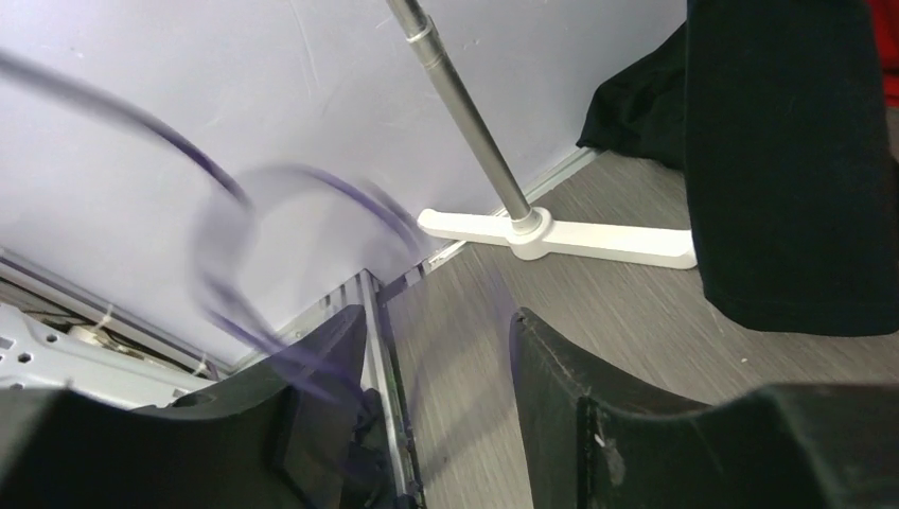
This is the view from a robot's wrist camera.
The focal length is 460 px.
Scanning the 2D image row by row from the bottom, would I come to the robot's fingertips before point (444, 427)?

no

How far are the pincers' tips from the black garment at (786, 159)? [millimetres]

145

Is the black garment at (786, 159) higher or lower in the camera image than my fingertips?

higher

